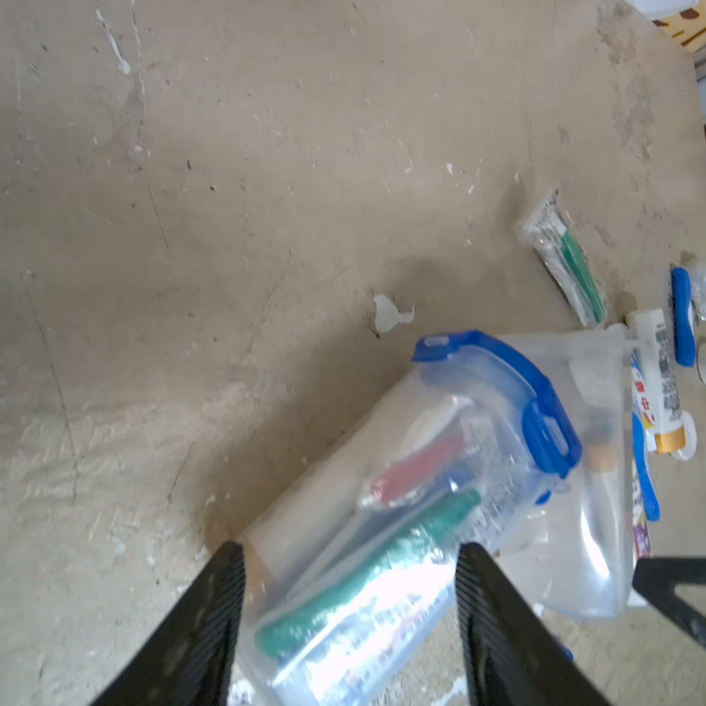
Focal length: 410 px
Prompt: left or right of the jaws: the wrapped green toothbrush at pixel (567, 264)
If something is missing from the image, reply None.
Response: right

